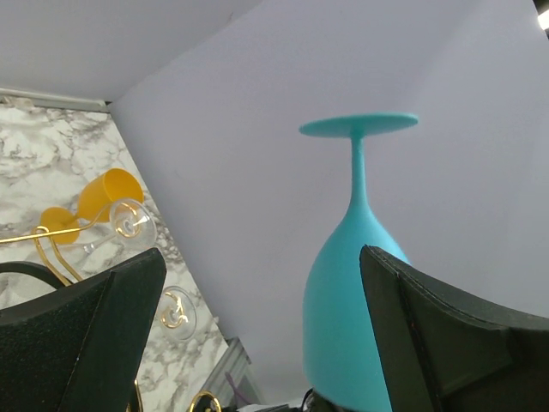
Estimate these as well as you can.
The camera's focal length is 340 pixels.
- distance camera to point (455, 201): 74 cm.
- point (156, 224) camera distance: 87 cm.
- depth of point (223, 106): 84 cm.
- depth reading for point (349, 60): 74 cm.
- point (475, 190) distance from viewpoint: 72 cm.
- point (99, 268) range from camera: 66 cm.
